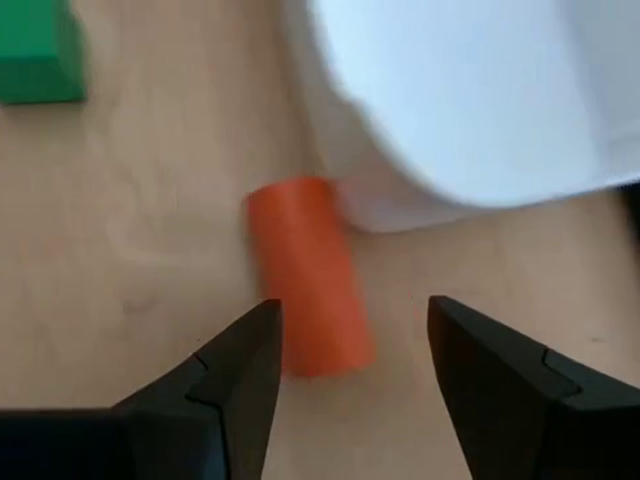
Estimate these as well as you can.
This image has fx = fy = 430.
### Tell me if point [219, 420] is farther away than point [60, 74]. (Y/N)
N.

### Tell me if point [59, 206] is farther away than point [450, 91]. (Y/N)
N.

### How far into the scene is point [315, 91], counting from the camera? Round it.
I'd say 15 centimeters.

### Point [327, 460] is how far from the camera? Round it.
15 centimeters from the camera.

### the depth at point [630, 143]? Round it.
That's 17 centimeters.

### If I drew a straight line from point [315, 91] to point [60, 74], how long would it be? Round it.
About 8 centimeters, straight-line.

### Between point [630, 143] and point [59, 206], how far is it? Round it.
They're about 21 centimeters apart.

